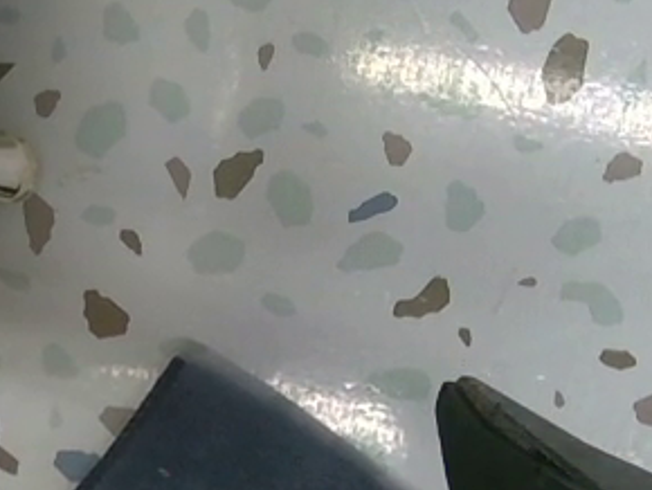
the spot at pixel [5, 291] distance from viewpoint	308 mm
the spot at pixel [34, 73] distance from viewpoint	300 mm
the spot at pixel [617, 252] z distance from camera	278 mm
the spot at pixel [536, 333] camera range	283 mm
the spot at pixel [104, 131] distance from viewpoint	298 mm
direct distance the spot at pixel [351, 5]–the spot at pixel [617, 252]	111 mm
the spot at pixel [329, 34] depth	285 mm
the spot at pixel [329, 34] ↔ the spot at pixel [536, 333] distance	114 mm
